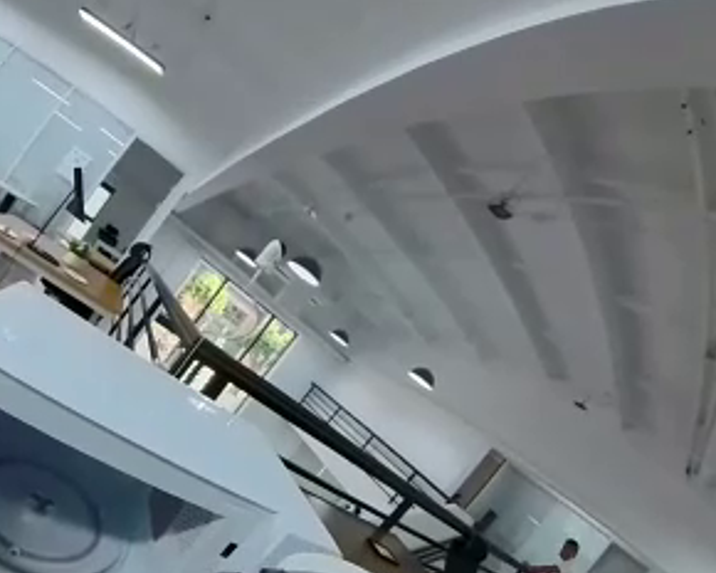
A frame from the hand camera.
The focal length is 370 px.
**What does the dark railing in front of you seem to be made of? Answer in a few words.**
Painted metal, it seems.

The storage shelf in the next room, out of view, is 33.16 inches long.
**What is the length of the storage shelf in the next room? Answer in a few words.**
33.16 inches

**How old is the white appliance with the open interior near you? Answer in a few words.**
Can't tell from the photo.

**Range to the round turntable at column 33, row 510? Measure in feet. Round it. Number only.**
1

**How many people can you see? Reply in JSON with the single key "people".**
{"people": 1}

